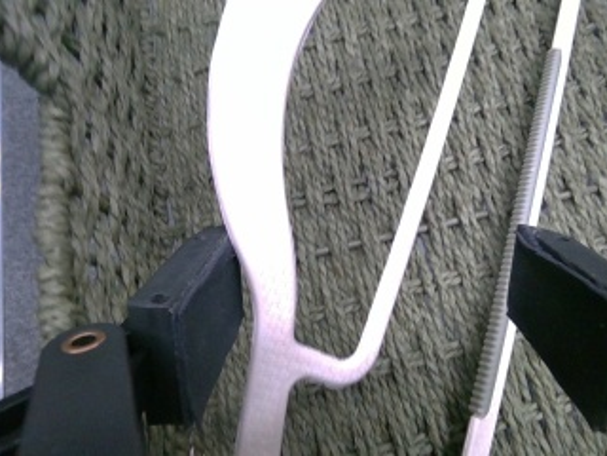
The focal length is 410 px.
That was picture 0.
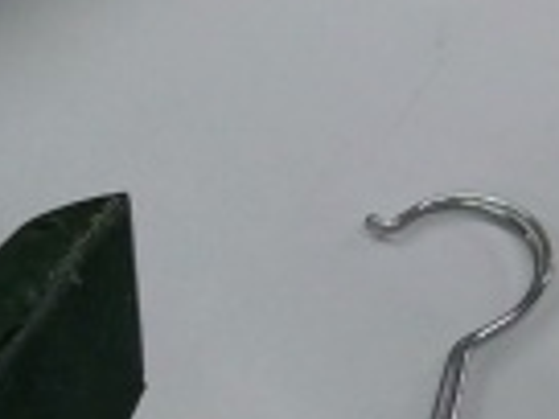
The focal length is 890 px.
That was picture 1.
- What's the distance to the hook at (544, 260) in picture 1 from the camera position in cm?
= 23.5
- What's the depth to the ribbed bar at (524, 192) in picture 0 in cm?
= 16.0
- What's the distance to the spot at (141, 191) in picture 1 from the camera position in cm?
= 27.9
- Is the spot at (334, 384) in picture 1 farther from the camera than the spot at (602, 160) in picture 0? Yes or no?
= Yes.
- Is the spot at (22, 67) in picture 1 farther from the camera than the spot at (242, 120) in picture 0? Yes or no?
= Yes.
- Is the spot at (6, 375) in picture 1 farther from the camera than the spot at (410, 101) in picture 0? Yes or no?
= No.
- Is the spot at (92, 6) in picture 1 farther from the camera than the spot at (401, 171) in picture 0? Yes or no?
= Yes.
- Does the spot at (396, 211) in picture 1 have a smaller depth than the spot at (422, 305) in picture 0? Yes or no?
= No.
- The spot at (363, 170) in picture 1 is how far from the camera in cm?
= 26.9
